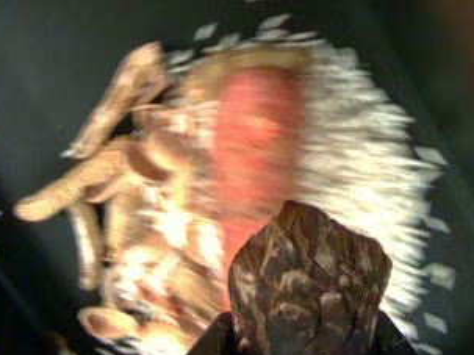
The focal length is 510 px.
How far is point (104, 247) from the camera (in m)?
0.185
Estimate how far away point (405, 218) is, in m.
0.193
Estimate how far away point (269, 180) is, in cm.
16.9
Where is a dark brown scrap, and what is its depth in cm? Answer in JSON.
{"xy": [310, 271], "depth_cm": 8.5}
